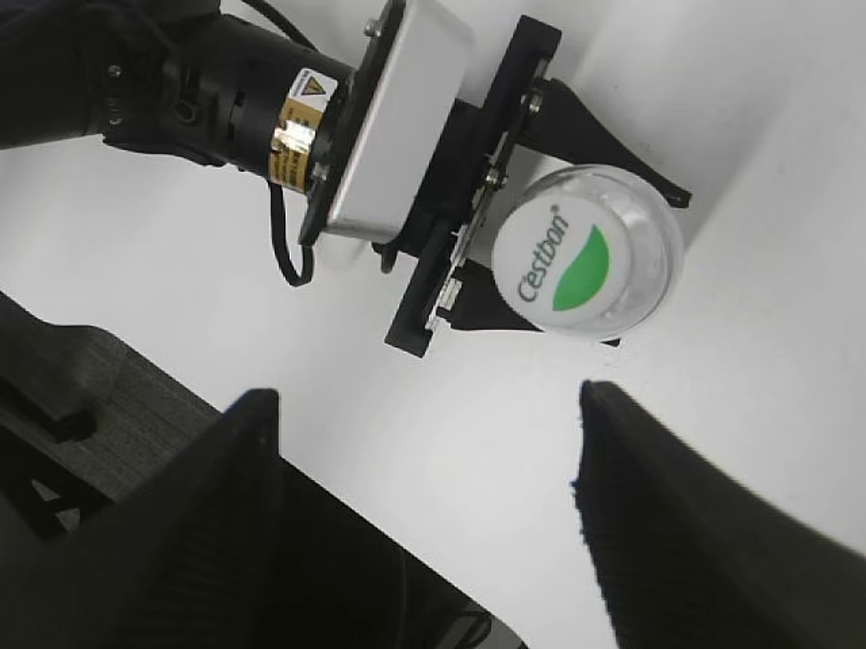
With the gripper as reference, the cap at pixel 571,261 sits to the right.
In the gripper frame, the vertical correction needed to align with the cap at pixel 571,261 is 2.1 centimeters up.
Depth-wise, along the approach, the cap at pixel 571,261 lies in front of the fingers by 3.5 centimeters.
